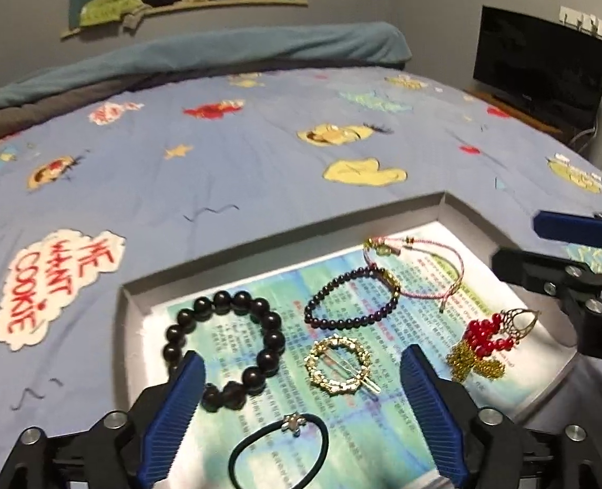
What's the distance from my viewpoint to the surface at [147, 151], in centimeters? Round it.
The camera is separated from the surface at [147, 151] by 46 centimeters.
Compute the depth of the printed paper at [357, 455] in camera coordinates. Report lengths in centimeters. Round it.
The distance from the camera to the printed paper at [357, 455] is 15 centimeters.
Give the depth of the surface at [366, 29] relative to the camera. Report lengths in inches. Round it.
From the lens, the surface at [366, 29] is about 39 inches away.
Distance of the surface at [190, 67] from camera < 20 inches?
No.
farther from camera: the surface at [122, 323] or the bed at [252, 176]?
From the camera's viewpoint, the farther of the surface at [122, 323] and the bed at [252, 176] is the bed at [252, 176].
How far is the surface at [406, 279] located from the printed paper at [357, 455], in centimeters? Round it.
distance from the surface at [406, 279] to the printed paper at [357, 455] is roughly 14 centimeters
